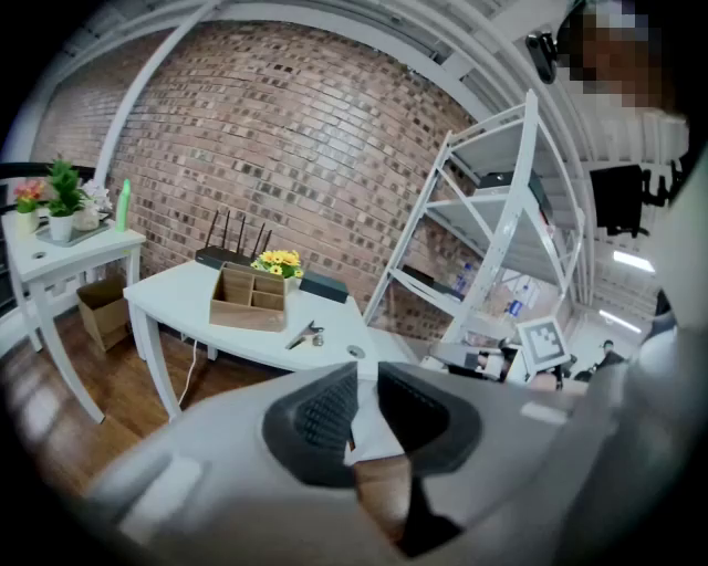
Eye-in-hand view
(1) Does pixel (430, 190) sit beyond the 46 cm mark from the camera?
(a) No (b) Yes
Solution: (b) Yes
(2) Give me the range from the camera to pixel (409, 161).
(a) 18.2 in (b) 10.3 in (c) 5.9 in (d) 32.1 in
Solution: (d) 32.1 in
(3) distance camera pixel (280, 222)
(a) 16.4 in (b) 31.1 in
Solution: (b) 31.1 in
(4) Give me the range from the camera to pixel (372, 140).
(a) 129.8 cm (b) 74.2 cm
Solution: (b) 74.2 cm
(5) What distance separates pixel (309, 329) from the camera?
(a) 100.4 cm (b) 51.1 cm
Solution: (b) 51.1 cm
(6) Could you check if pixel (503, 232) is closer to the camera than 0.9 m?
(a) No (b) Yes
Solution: (b) Yes
